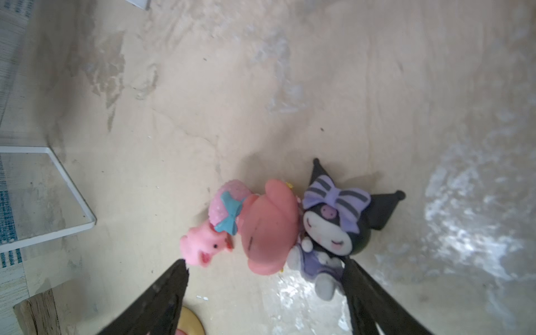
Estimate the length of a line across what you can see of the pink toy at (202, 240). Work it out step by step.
Physical size ≈ 2.5 cm
Edge pixels: (194, 227), (212, 256)
Size in pixels = √((212 - 194)² + (256 - 227)²) = 34 px
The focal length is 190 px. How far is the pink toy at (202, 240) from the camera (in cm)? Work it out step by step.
Distance = focal length × physical size / size in pixels = 190 × 2.5 / 34 = 14.0 cm
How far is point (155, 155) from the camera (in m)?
0.208
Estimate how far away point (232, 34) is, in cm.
15.4
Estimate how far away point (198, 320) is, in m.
0.187
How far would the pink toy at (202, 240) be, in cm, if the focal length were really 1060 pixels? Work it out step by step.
Distance = focal length × physical size / size in pixels = 1060 × 2.5 / 34 = 77.9 cm
